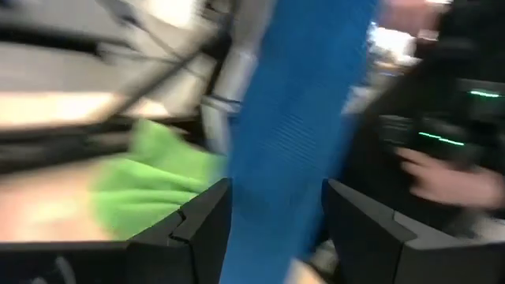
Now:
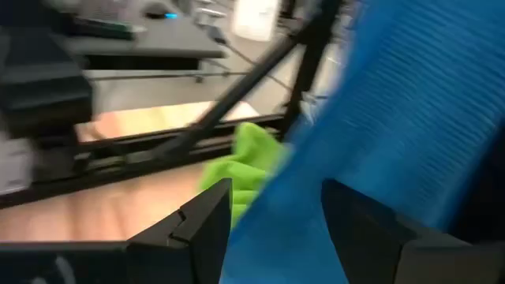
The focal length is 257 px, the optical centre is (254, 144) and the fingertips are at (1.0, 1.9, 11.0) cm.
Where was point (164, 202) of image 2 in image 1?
[48, 201]
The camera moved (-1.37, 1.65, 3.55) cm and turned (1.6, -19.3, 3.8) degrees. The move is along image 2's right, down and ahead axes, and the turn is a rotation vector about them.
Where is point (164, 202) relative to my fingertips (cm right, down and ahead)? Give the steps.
Match in image 1: (48, 201)
Lens distortion: small
Corrected for the turn = (48, 201) rotated by (-1.6, 19.3, -3.8) degrees = (166, 207)
Shift in y = 207 - 202 = 5 px, too small to triangulate
Depth by eye: about 32.8 cm
Right of the camera = (x - centre x) * depth / focal length = (164 - 254) * 32.8 / 257 = -11.5 cm
Down from the camera = (y - centre y) * depth / focal length = (202 - 144) * 32.8 / 257 = 7.4 cm
Offset = (right, down, depth) - fingertips = (-11.5, 7.4, 32.8) - (1.0, 1.9, 11.0) = (-12.5, 5.5, 21.8) cm
Between the fingers? no
